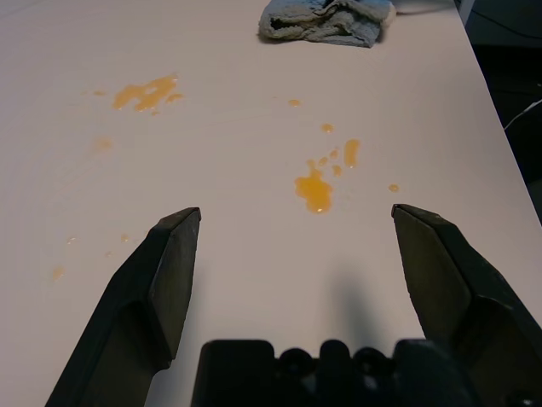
- What is the depth value of the spot at column 162, row 235?
- 9.4 cm
- At what distance from the camera does the spot at column 171, row 319 appear?
- 8.8 cm
- what is distance of the spot at column 138, row 266 to the camera
- 8.2 cm
- How far would I have to move to get from the spot at column 160, row 253 to the spot at column 138, row 266 in a straight line?
- 0.6 cm
